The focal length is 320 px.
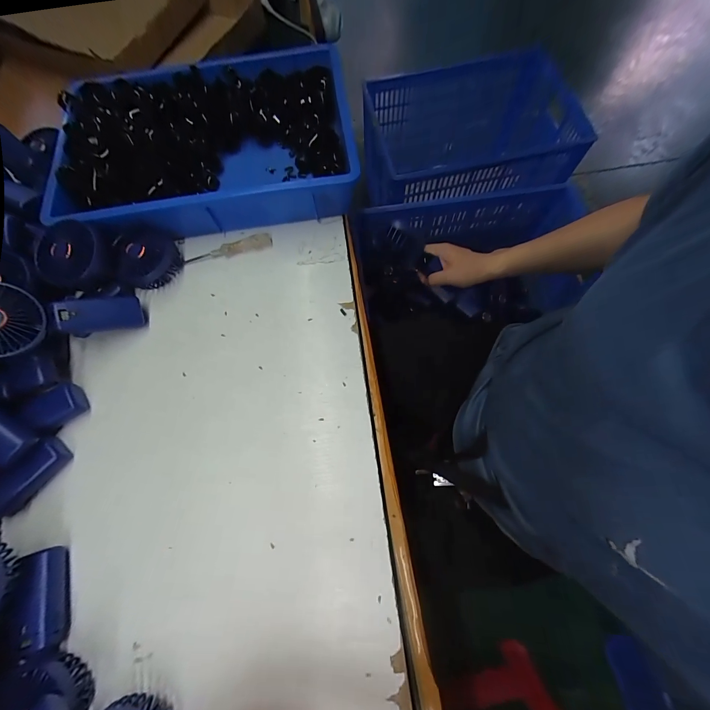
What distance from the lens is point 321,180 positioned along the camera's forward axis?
0.420 meters

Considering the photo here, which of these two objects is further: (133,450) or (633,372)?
(133,450)

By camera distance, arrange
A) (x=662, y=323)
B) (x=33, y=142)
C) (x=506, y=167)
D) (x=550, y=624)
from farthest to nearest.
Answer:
(x=506, y=167)
(x=550, y=624)
(x=33, y=142)
(x=662, y=323)

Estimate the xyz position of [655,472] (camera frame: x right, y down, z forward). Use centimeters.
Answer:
(20.3, 8.0, 21.4)

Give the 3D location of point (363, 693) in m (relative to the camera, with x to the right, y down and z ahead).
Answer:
(0.009, 0.338, 0.316)

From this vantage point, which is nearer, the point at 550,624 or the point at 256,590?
the point at 256,590

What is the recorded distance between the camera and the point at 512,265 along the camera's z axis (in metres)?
0.495

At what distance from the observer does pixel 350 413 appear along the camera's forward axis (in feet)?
1.306

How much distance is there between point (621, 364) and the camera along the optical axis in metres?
0.247

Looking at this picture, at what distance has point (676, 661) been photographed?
0.692 feet

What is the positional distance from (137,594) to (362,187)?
1186mm

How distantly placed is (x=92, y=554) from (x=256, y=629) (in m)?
0.209

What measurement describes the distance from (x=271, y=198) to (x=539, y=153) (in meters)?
1.144

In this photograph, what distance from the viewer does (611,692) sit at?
0.811 m

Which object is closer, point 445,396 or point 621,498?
point 621,498

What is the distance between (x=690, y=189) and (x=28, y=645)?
2.343ft

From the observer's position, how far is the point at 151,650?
1.095 feet

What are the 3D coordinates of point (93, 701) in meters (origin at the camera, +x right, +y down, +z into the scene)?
(-0.268, 0.355, 0.325)

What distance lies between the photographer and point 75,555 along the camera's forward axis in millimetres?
362

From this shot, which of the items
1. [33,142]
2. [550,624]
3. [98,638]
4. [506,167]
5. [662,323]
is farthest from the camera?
[506,167]

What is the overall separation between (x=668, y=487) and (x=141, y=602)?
49.6cm

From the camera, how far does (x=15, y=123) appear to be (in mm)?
638

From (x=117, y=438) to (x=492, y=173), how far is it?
1.295 metres
